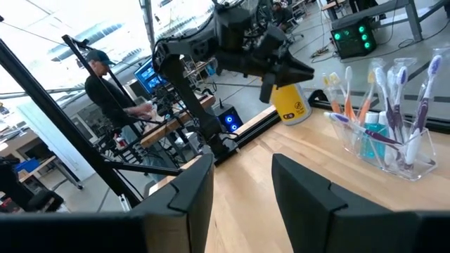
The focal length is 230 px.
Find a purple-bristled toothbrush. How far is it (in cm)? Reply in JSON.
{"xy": [422, 111], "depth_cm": 36.6}
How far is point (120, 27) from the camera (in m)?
4.692
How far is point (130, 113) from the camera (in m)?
2.178
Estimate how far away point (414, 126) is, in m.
0.371
